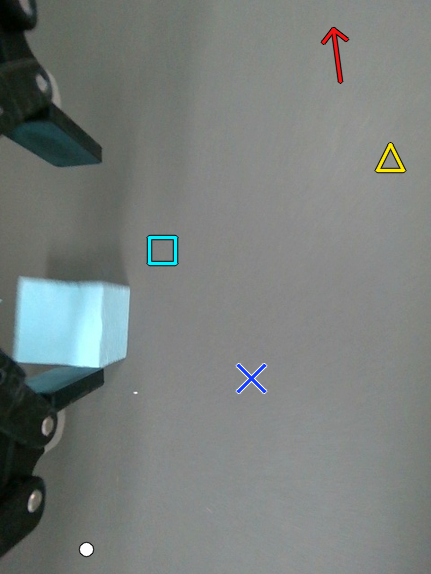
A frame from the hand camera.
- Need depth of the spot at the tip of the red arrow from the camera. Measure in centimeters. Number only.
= 30
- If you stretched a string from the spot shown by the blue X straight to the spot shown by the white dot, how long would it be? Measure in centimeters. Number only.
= 20
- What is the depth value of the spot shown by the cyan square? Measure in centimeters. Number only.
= 30
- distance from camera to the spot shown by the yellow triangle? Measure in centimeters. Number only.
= 29
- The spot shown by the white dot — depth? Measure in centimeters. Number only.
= 29
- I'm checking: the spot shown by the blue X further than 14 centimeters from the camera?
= Yes.
